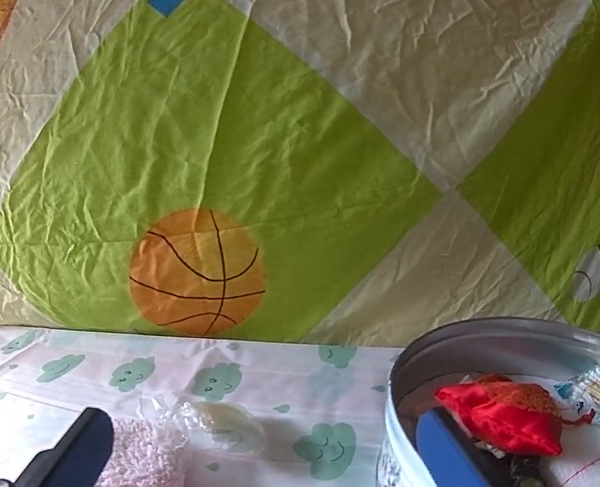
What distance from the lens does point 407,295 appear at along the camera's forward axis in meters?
0.375

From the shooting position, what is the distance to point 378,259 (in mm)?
360

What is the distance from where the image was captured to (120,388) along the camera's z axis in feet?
0.972

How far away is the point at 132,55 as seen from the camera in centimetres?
30.5

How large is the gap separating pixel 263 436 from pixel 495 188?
316 mm

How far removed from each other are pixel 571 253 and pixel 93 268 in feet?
1.791

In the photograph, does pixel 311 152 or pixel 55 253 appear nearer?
pixel 311 152

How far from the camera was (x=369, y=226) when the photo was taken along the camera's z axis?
34.5 centimetres

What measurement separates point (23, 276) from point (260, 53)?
15.04 inches

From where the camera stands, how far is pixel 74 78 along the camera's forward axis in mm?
310

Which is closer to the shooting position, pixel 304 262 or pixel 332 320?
pixel 304 262

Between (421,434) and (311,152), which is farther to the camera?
(311,152)

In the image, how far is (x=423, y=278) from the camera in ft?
1.210

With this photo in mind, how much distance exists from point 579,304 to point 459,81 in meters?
0.291

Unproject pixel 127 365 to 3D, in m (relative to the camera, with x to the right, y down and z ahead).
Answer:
(-0.181, 0.125, 0.339)

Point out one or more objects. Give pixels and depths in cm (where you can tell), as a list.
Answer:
- pink fluffy puff [144,464]: 16.8 cm
- red gold-patterned pouch [502,414]: 15.9 cm
- clear plastic packet [224,424]

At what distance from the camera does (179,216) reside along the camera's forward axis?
339 millimetres

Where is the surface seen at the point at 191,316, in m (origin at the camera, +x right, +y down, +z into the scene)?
(-0.119, 0.079, 0.381)
